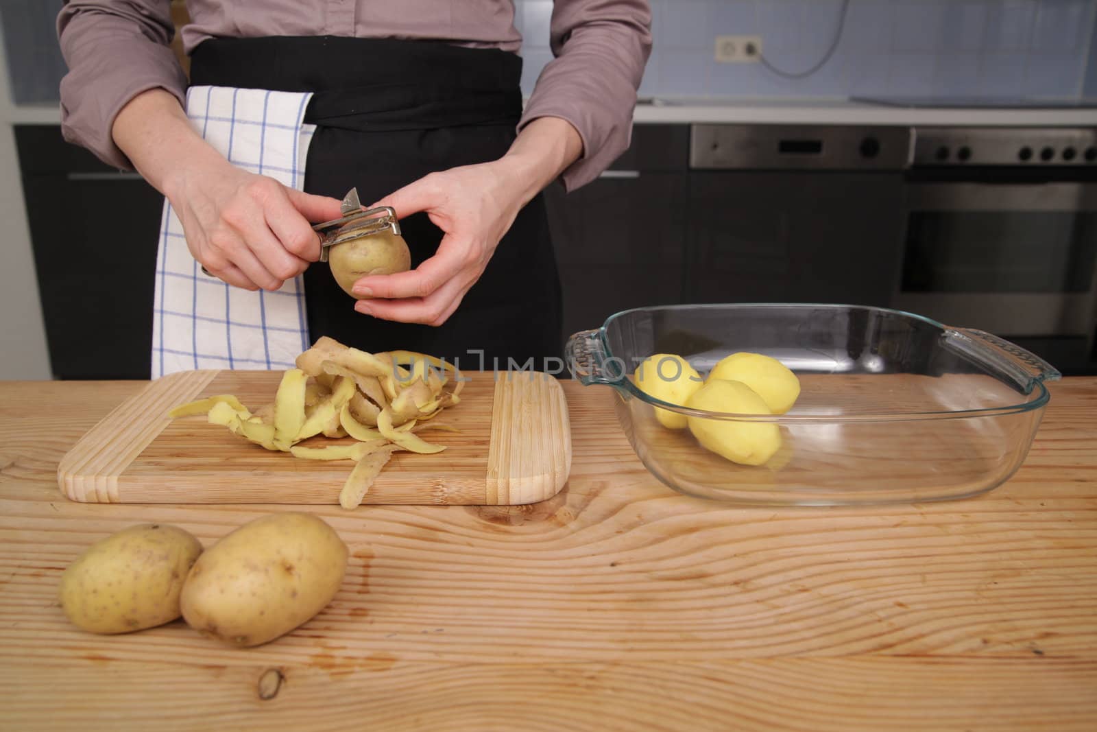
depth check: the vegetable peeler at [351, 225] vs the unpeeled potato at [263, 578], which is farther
The vegetable peeler
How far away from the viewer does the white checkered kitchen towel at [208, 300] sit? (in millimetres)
1048 mm
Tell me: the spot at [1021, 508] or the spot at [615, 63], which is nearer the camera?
The spot at [1021, 508]
